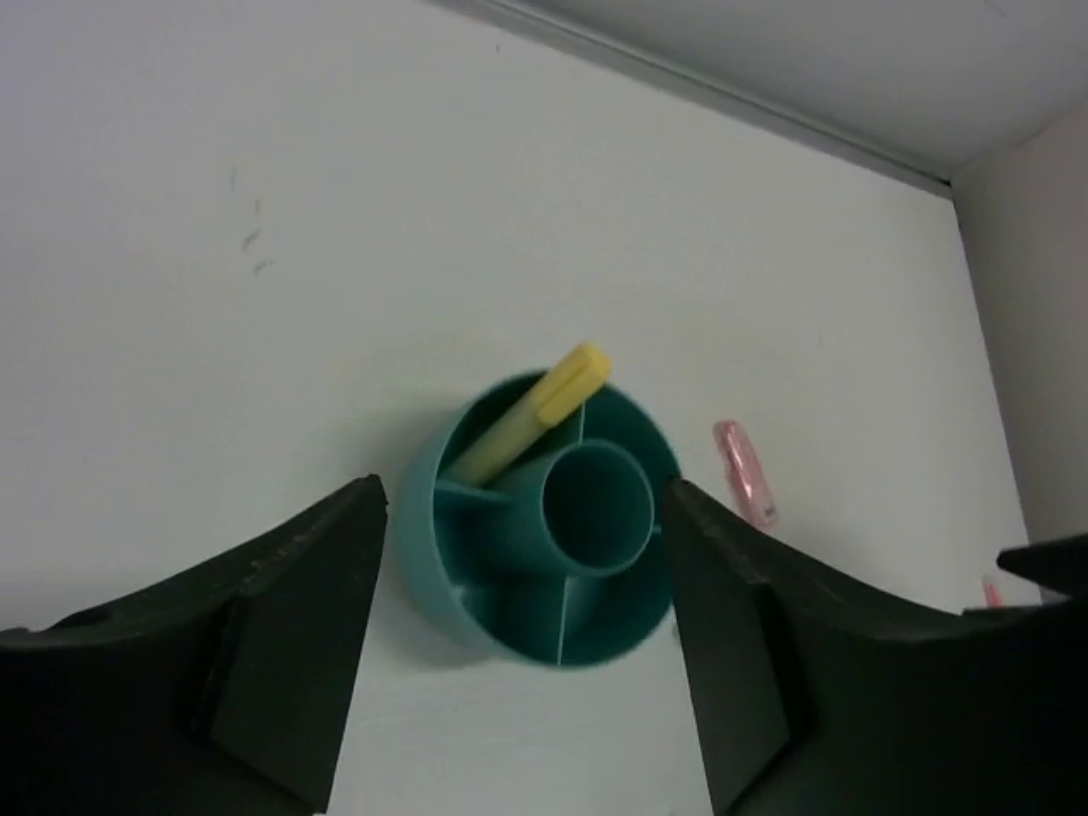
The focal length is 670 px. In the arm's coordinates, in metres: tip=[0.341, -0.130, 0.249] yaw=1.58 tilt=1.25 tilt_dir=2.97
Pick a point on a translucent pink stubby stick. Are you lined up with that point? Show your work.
Translucent pink stubby stick: pixel (745, 480)
Where the gripper would land if lowered straight down: (317, 577)
Offset right in the picture ≈ 0.301 m
Offset up in the picture ≈ 0.080 m
Picture right, in the arm's axes = (cos(yaw), sin(yaw)) = (cos(1.58), sin(1.58)) = (-0.009, 1.000)
Picture up, in the arm's axes = (-sin(yaw), cos(yaw)) = (-1.000, -0.009)
Move = offset right × picture right + offset up × picture up = 0.301 × (-0.009, 1.000) + 0.080 × (-1.000, -0.009) = (-0.083, 0.300) m
Target = tip + move = (0.341, -0.130) + (-0.083, 0.300) = (0.258, 0.170) m
Length of the move = √((-0.083)² + 0.300²) = 0.311 m
Lined up (within 0.02 m)? 0.311 ≥ 0.02, so no
